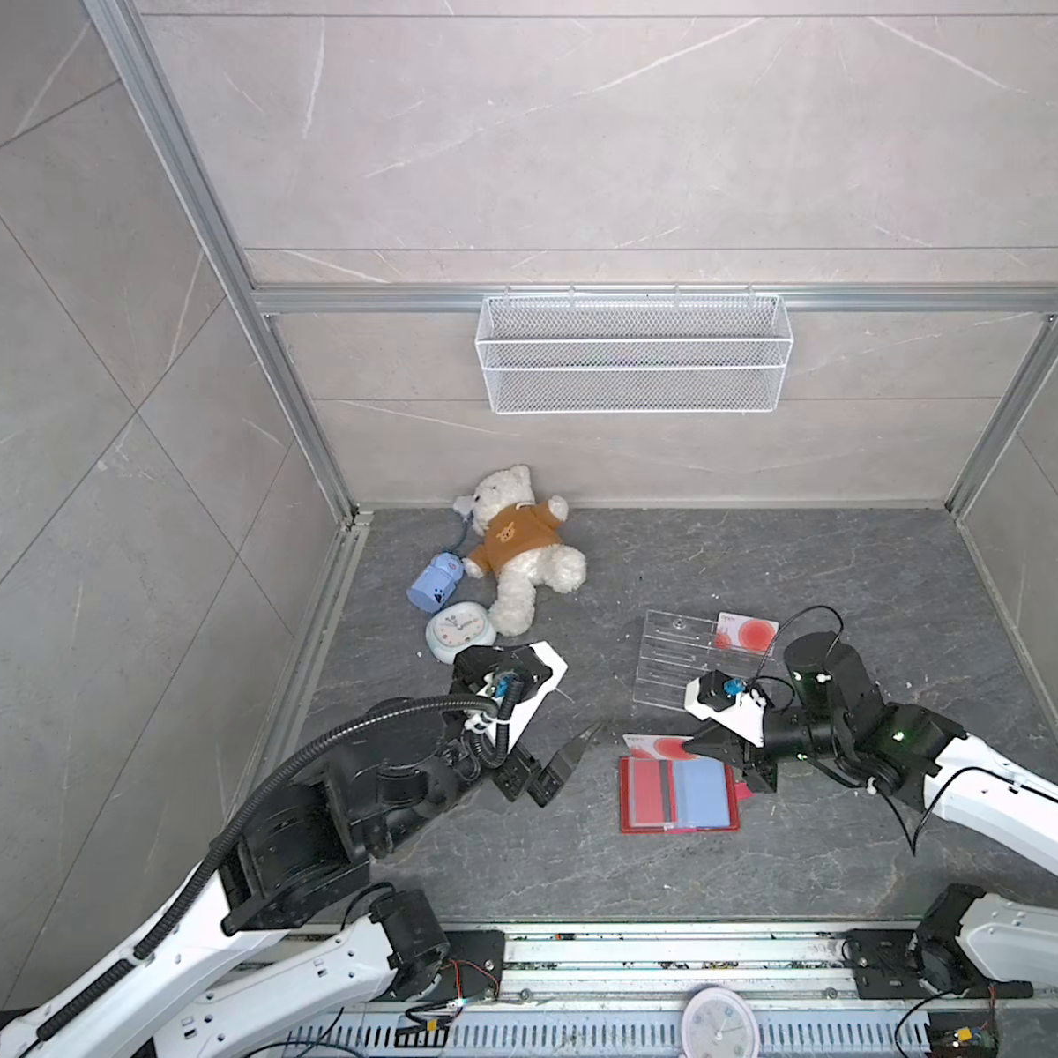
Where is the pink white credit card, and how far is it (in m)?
(733, 631), 0.937 m
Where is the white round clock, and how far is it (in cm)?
(718, 1022), 69.7 cm
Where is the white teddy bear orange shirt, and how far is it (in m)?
(517, 540), 1.072 m
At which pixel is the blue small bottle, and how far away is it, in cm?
(432, 589), 104.6 cm
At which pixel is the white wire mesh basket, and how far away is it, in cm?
(579, 361), 90.2 cm
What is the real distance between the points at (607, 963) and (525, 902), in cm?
12.1
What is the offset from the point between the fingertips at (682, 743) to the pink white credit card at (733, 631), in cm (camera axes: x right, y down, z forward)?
9.1, -10.8, 19.6
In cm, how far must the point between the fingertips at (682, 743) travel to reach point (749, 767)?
11.2
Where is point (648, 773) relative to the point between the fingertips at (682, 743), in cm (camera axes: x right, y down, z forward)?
-3.4, 8.6, 15.8
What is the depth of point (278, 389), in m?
1.026
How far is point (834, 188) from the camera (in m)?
0.840
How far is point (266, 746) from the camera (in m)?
0.983
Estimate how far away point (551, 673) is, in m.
0.487
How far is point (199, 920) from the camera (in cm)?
41.4
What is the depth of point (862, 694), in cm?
60.7
